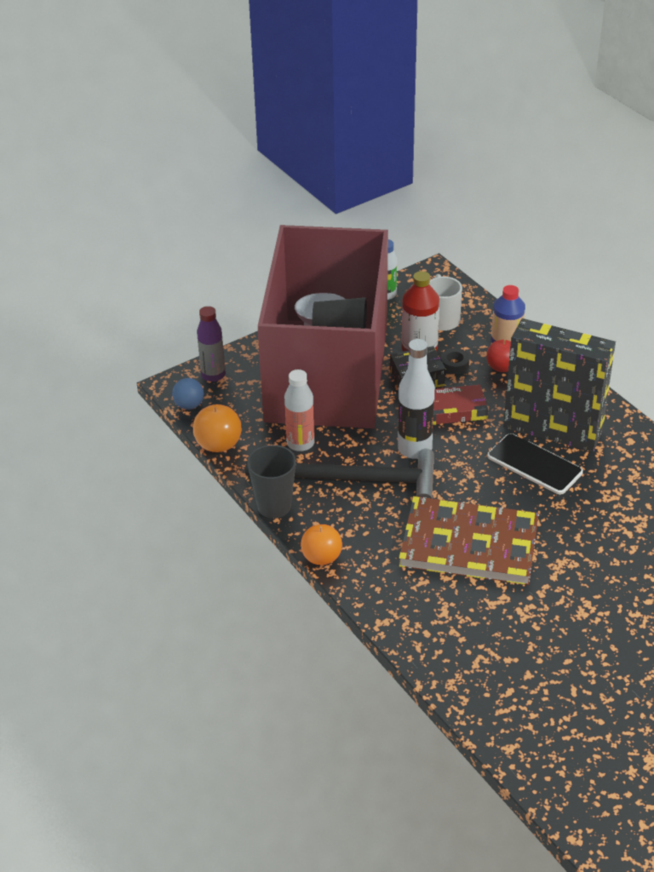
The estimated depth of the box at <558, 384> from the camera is 2.47 m.
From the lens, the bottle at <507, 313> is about 2.69 m away.
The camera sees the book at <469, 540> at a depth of 2.36 m.
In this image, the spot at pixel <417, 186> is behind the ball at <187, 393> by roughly 1.72 m.
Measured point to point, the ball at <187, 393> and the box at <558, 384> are 0.65 m apart.
